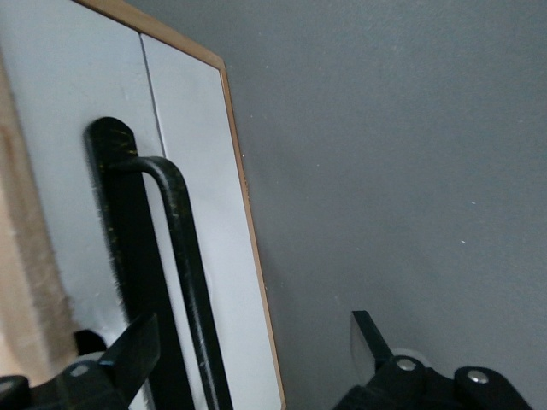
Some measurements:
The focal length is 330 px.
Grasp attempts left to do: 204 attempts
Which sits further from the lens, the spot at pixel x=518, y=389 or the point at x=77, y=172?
the spot at pixel x=518, y=389

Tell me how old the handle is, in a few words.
Can't tell from the photo.

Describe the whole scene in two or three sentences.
A white panel with wooden edging and a long black handle fills the left side of the view. A plain grey surface takes up the right side. Dark gripper parts with metal screws show along the bottom edge.

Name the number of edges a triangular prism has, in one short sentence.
A triangular prism has nine edges.

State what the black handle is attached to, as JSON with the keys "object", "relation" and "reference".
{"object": "black handle", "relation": "on", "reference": "white panel"}

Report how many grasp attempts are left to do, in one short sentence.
There are 204 grasp attempts left to do.

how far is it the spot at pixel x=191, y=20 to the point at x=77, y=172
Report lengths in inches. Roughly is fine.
9 in

